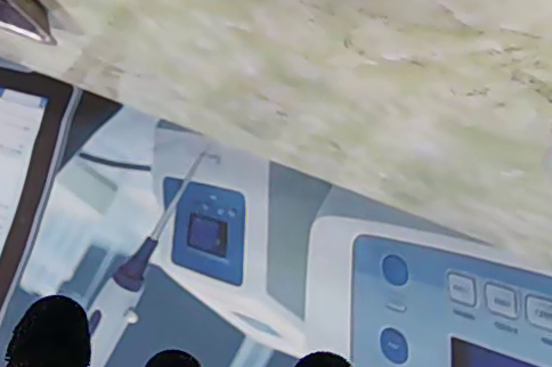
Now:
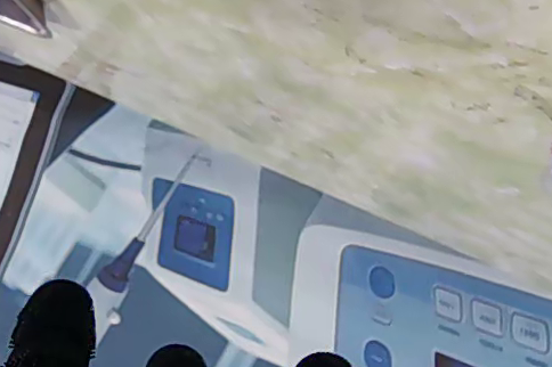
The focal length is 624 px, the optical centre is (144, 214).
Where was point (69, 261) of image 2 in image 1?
[84, 263]
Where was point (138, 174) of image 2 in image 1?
[148, 174]
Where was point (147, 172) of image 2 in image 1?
[157, 172]
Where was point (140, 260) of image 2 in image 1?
[155, 259]
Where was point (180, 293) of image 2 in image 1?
[195, 289]
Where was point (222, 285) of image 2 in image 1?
[237, 280]
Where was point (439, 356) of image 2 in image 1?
[455, 340]
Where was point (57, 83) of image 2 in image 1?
[65, 88]
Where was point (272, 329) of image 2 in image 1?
[287, 322]
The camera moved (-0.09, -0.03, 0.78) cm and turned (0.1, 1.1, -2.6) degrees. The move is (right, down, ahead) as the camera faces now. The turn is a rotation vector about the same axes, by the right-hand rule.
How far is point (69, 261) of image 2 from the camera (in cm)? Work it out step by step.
Same point in image 1: (84, 263)
Lens distortion: small
With the camera's turn undone = (84, 263) rotated by (-0.1, -1.1, 2.6) degrees = (70, 261)
Parallax in x = 70 - 69 = 1 px, too small to triangulate
Estimated depth ≈ 72.1 cm
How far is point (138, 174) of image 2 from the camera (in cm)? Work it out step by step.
Same point in image 1: (148, 174)
Lens distortion: small
With the camera's turn undone = (148, 174) rotated by (-0.1, -1.1, 2.6) degrees = (138, 175)
Parallax in y = 175 - 174 = 1 px, too small to triangulate
Estimated depth ≈ 73.1 cm
